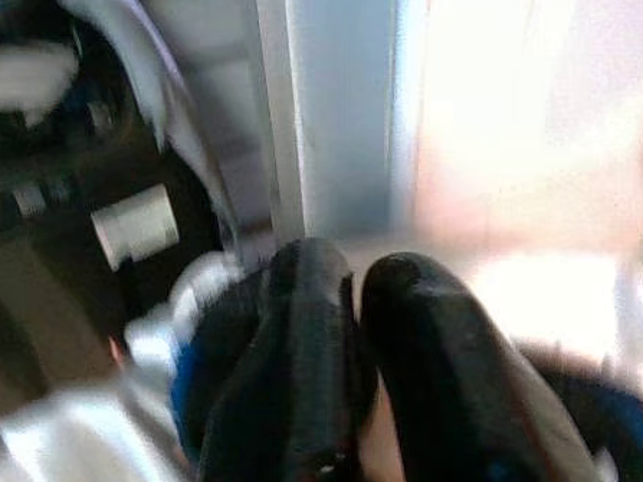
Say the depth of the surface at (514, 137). 296 mm
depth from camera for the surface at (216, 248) 573 mm
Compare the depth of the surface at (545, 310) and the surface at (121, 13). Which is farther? the surface at (121, 13)
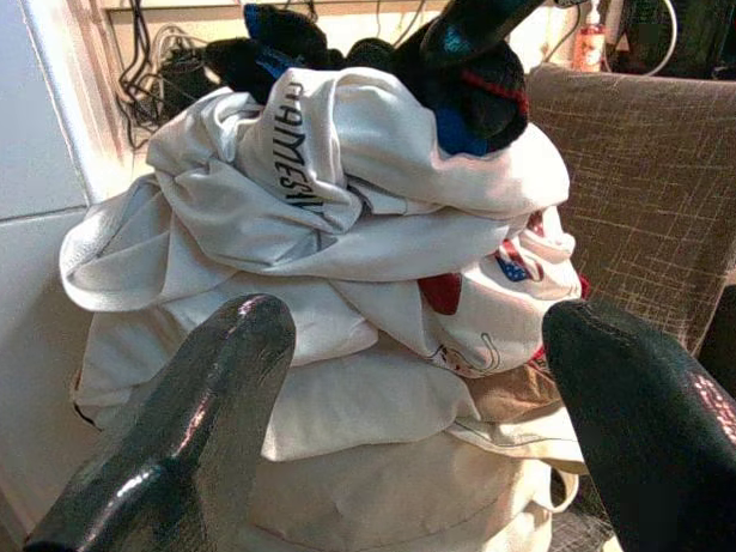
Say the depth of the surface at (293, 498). 282 mm
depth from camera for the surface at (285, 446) 245 mm
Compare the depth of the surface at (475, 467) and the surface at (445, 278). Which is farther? the surface at (475, 467)
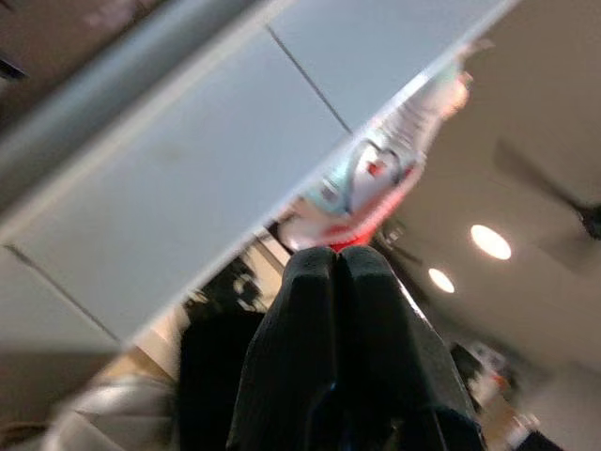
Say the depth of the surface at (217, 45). 279 mm
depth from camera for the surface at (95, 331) 298 mm
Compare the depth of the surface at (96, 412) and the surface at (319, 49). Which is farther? the surface at (319, 49)
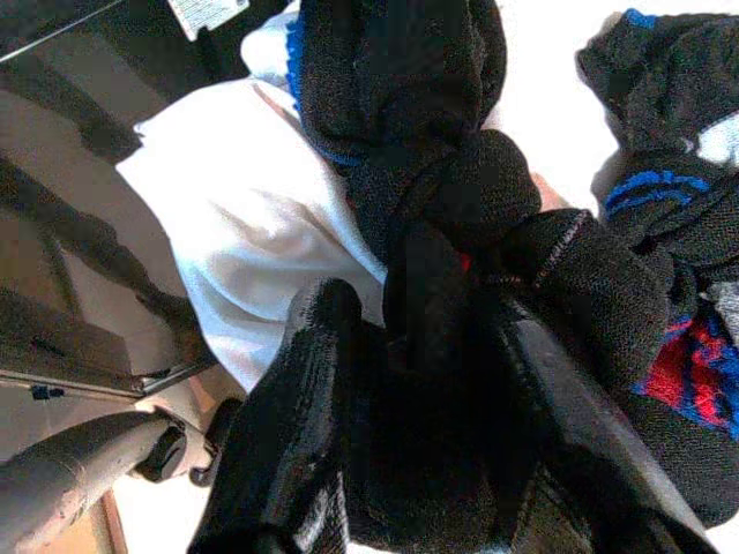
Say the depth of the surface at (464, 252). 108 mm
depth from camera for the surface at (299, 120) 125 mm
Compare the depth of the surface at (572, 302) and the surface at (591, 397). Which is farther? the surface at (572, 302)
